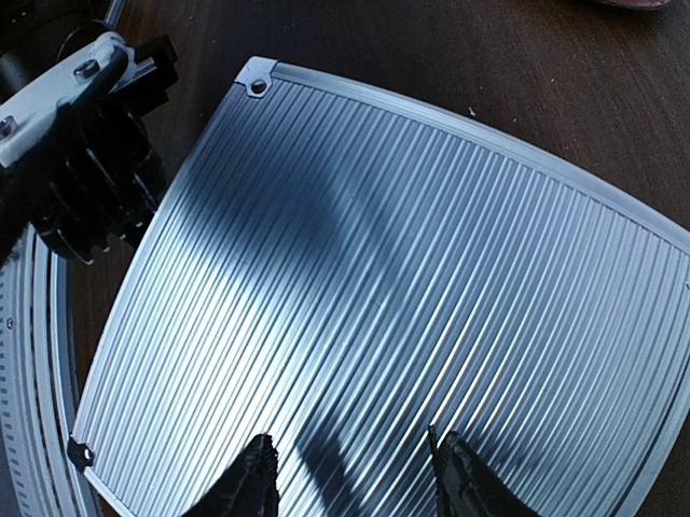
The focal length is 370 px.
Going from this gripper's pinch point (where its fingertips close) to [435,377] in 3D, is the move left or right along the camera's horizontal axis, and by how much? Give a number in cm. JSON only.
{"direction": "right", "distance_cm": 2.2}

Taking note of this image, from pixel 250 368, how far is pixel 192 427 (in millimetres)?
33

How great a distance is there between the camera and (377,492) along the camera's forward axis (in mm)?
94

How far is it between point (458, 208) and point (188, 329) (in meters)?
0.10

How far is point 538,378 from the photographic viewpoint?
0.303ft

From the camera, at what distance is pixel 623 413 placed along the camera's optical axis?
8.3 cm

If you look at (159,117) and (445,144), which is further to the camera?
(159,117)

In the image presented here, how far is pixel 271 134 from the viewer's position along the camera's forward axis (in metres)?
0.12

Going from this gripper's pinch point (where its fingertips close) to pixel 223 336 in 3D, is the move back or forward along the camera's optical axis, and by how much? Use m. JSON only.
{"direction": "forward", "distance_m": 0.021}

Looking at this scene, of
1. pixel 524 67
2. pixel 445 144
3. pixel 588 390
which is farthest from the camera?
pixel 524 67

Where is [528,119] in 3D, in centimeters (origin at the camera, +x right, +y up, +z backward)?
(9.3, 7.2, -16.7)

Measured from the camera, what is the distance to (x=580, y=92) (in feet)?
0.54

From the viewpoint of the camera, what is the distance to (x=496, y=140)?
0.11 metres

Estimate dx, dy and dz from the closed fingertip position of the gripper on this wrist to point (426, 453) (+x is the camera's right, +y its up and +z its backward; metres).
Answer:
(0.021, -0.003, -0.003)

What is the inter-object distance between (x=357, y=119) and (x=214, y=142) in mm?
55

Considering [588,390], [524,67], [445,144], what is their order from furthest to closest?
[524,67] > [445,144] > [588,390]

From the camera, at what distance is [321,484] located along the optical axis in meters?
0.10

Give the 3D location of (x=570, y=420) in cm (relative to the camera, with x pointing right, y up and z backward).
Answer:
(6.5, -4.9, -8.7)

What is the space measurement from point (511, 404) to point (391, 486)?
0.04 metres

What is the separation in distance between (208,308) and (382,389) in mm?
62

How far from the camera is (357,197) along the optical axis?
0.11m

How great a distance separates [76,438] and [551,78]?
0.30 meters

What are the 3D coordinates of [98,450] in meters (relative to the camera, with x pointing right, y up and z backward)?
(-0.107, -0.083, -0.114)

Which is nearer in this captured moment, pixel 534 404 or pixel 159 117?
pixel 534 404

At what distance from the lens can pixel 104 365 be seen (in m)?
0.12

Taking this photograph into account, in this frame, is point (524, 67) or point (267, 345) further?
point (524, 67)

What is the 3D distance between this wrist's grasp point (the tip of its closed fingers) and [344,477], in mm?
14
